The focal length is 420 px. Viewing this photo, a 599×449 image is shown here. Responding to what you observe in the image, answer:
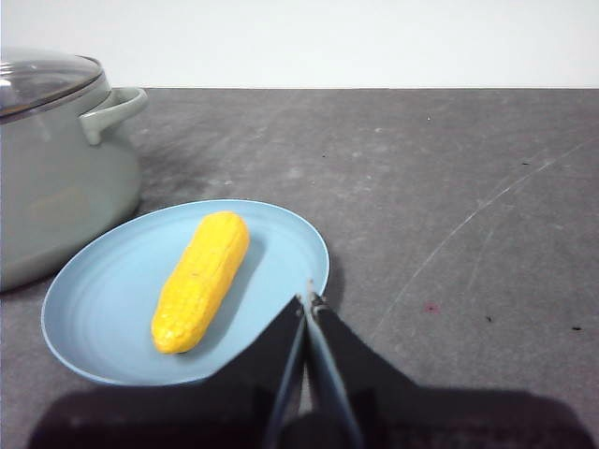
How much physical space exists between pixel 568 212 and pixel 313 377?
0.36 meters

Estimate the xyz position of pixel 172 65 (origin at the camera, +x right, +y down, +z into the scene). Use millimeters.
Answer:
(-257, -303, 810)

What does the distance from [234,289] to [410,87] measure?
55.3cm

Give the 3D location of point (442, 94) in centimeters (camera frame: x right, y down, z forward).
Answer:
(21.9, -20.8, 68.6)

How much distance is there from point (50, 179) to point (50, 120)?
0.136 feet

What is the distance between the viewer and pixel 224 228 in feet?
1.06

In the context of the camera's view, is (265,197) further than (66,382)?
Yes

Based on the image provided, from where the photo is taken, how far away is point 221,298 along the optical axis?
11.35 inches

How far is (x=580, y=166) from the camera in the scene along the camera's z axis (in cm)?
44.8

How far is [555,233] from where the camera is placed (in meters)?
0.35

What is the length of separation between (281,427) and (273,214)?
0.29 meters

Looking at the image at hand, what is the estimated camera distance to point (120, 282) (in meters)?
0.33

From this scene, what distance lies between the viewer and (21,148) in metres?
0.29

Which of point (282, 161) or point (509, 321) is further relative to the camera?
point (282, 161)

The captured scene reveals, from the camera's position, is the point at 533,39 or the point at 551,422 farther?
the point at 533,39

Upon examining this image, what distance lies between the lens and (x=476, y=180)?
43.9 centimetres

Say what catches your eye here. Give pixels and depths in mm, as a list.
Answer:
- steamer (56, 187): 310 mm
- plate (104, 282): 326 mm
- corn (201, 279): 278 mm

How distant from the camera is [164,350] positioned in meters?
0.25
